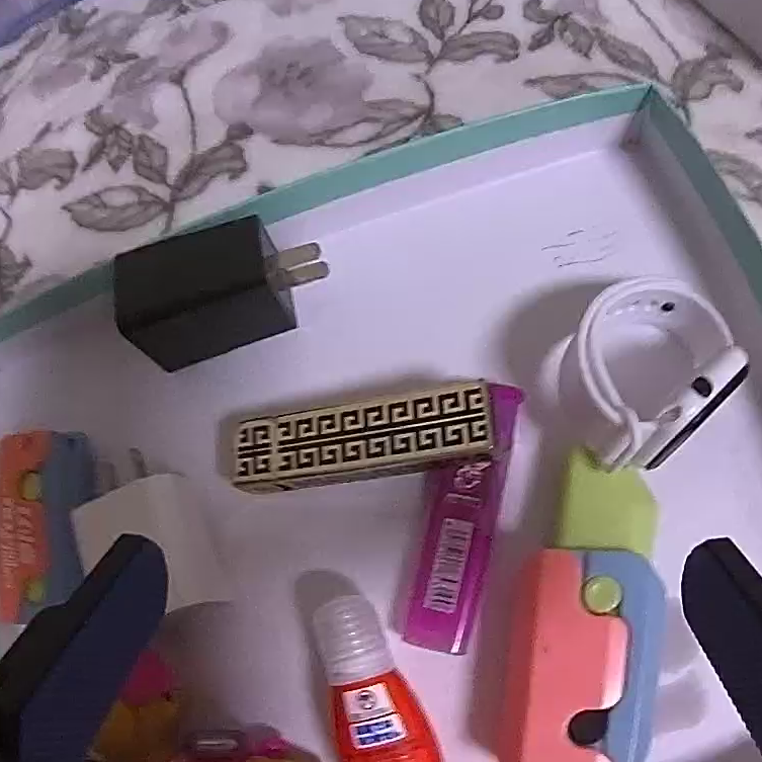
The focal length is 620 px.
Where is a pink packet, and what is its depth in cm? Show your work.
Location: (467, 492)
Edges: (428, 509), (497, 523)
Apparent size = √((497 - 428)² + (523 - 509)²) = 70 px
Physical size ≈ 2.0 cm
Depth = focal length · physical size / apparent size = 620 · 2.0 / 70 = 17.7 cm
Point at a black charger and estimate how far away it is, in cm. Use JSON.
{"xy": [196, 295], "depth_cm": 17.8}
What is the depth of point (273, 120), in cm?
24.9
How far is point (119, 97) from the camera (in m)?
0.27
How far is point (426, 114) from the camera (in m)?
0.24
